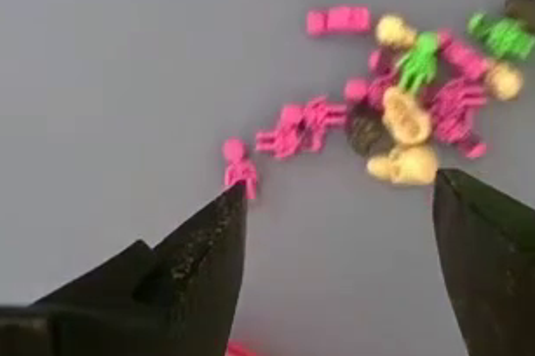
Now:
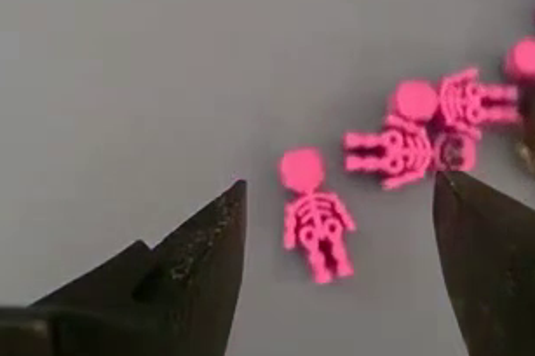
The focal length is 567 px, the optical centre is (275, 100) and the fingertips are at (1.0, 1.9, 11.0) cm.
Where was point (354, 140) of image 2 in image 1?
[260, 134]
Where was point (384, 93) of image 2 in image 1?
[277, 110]
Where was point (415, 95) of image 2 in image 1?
[292, 111]
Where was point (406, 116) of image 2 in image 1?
[286, 122]
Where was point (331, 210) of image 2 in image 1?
[248, 169]
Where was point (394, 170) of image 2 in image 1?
[278, 149]
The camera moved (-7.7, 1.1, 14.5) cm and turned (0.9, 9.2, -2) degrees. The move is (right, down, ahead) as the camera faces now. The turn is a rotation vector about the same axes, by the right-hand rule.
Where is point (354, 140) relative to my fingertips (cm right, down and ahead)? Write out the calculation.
In image 1: (260, 134)
Lens distortion: small
Without the rotation = (260, 134) rotated by (-0.9, -9.2, 2) degrees = (166, 141)
Disparity in x = 166 - 354 = -188 px
Pixels from centre = 166 - 275 = -109 px
Depth = (focal length · move right - pixels from centre · move ahead) / disparity = (567 · (-7.7) - (-109) · 14.5) / (-188) = (-4365.9 - (-1580.5)) / (-188) = -2785.4 / (-188) = 14.8 cm
Right of the camera = (x - centre x) · depth / focal length = (354 - 275) · 14.8 / 567 = 2.1 cm
Down from the camera = (y - centre y) · depth / focal length = (140 - 100) · 14.8 / 567 = 1.0 cm
From the fingertips = (right, down, depth) - fingertips = (2.1, 1.0, 14.8) - (1.0, 1.9, 11.0) = (1.1, -0.9, 3.8) cm
Between the fingers? no
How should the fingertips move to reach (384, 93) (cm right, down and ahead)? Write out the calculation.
In image 1: (277, 110)
Lens distortion: small
Without the rotation = (277, 110) rotated by (-0.9, -9.2, 2) degrees = (185, 118)
Disparity in x = 185 - 384 = -199 px
Pixels from centre = 185 - 275 = -90 px
Depth = (focal length · move right - pixels from centre · move ahead) / disparity = (567 · (-7.7) - (-90) · 14.5) / (-199) = (-4365.9 - (-1305)) / (-199) = -3060.9 / (-199) = 15.4 cm
Right of the camera = (x - centre x) · depth / focal length = (384 - 275) · 15.4 / 567 = 3.0 cm
Down from the camera = (y - centre y) · depth / focal length = (93 - 100) · 15.4 / 567 = -0.2 cm
From the fingertips = (right, down, depth) - fingertips = (3.0, -0.2, 15.4) - (1.0, 1.9, 11.0) = (2.0, -2.1, 4.4) cm
Between the fingers? no
